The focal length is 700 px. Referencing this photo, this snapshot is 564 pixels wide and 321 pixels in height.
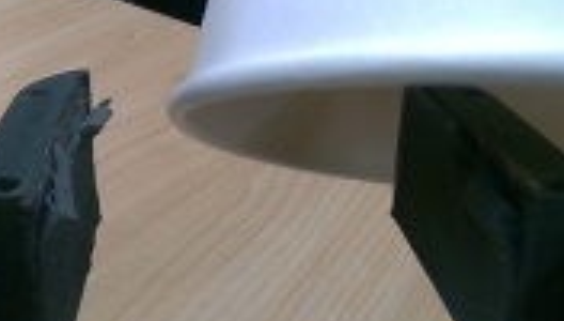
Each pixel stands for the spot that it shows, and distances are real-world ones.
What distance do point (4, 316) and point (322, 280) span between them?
9.02 inches

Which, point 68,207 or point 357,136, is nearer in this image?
point 68,207

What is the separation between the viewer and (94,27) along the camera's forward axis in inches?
18.43

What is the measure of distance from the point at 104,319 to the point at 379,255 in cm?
12.1

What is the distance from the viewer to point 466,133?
0.090 m

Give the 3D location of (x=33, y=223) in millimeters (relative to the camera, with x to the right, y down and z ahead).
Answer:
(-26, 7, 72)

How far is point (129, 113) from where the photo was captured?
38.4 centimetres

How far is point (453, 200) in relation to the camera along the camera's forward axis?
93 mm

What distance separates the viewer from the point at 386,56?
0.087m

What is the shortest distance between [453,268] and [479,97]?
0.022 meters

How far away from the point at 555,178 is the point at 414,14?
25 mm

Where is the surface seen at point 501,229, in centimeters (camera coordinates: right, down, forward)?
(2.3, 0.7, 8.1)

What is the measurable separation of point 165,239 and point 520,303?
23.9 cm

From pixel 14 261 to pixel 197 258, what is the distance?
0.229 m

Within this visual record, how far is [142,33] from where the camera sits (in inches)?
18.30

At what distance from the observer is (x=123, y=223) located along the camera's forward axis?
311mm

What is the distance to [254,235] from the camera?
31.5 centimetres

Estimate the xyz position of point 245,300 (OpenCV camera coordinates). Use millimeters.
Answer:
(-16, 55, 283)

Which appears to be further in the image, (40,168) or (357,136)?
(357,136)

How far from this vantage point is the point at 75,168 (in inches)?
3.55
